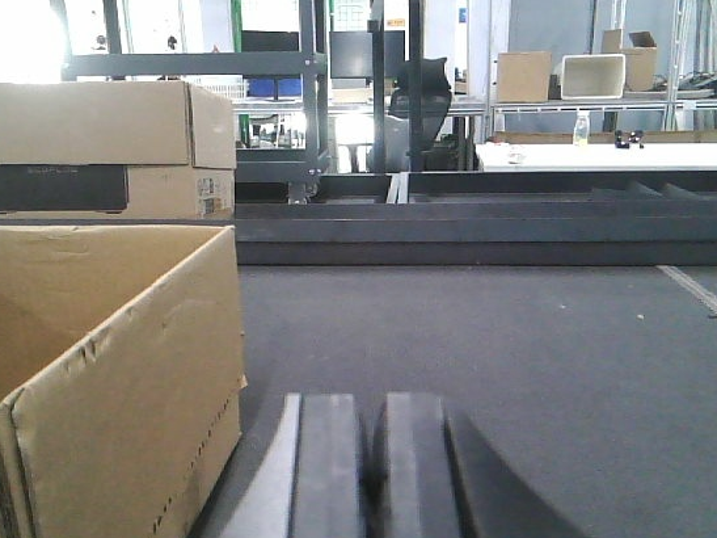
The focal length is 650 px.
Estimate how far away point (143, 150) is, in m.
1.11
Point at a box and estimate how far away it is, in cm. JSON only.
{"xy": [93, 352], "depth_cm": 31.0}
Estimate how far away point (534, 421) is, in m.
0.61
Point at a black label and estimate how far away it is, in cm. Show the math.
Location: (12, 188)
Opposite edges: (53, 165), (53, 210)
Apparent size = 210 - 165 = 45 px
True size ≈ 7.7 cm
Distance = focal length × true size / apparent size = 650 × 7.7 / 45 = 111.2 cm
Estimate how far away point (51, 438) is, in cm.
27.4
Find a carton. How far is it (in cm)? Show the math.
Location: (70, 148)
Opposite edges: (89, 83), (89, 217)
Apparent size = 217 - 83 = 134 px
True size ≈ 22.8 cm
Distance = focal length × true size / apparent size = 650 × 22.8 / 134 = 110.6 cm
